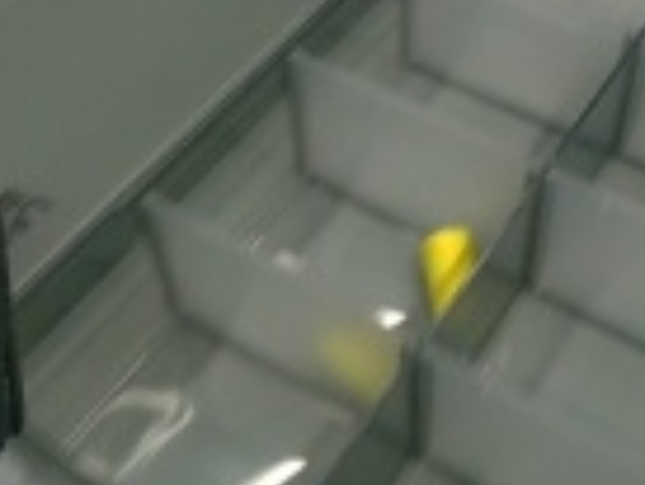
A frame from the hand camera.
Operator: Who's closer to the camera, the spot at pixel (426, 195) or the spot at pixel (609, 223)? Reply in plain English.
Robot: That's the spot at pixel (609, 223).
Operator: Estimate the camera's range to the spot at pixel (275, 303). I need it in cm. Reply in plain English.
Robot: Maybe 20.4 cm.
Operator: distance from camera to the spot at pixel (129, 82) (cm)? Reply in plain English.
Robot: It's 28.1 cm away.
